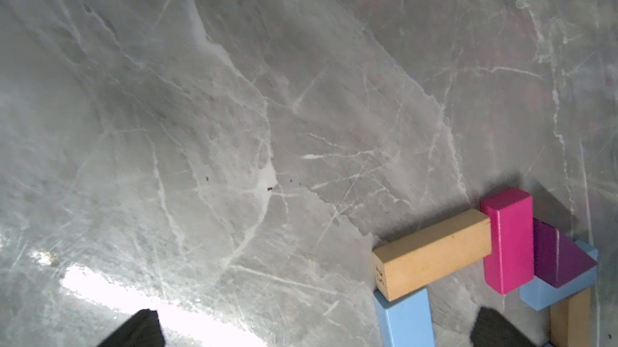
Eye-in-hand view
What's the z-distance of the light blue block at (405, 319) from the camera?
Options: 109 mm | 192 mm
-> 192 mm
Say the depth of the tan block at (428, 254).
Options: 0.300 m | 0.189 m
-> 0.189 m
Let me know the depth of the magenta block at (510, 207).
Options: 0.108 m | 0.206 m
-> 0.206 m
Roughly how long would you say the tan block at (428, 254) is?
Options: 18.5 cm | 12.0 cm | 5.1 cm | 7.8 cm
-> 7.8 cm
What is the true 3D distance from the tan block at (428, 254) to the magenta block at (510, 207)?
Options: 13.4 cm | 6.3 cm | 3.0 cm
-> 6.3 cm
